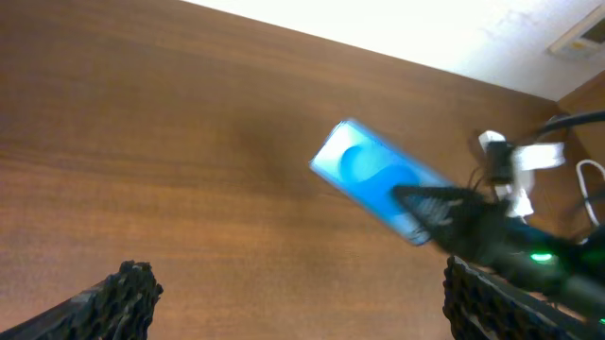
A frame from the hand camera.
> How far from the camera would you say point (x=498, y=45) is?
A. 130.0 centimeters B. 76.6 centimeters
B
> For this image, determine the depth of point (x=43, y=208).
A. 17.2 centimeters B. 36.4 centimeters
B
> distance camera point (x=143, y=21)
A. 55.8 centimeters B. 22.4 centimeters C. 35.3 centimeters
A
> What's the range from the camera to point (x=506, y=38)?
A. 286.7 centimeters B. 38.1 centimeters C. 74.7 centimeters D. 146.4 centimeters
C
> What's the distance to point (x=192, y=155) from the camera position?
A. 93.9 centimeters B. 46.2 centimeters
B
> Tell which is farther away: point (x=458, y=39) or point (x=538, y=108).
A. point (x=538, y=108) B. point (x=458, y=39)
A
